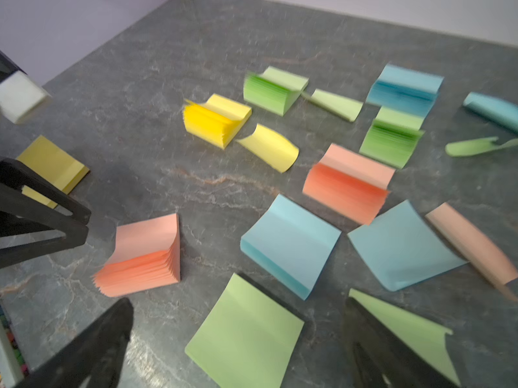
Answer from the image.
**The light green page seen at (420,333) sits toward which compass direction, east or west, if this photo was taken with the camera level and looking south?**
west

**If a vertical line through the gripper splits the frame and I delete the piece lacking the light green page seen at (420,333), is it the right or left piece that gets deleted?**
left

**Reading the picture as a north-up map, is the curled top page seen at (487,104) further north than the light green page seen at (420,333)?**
yes

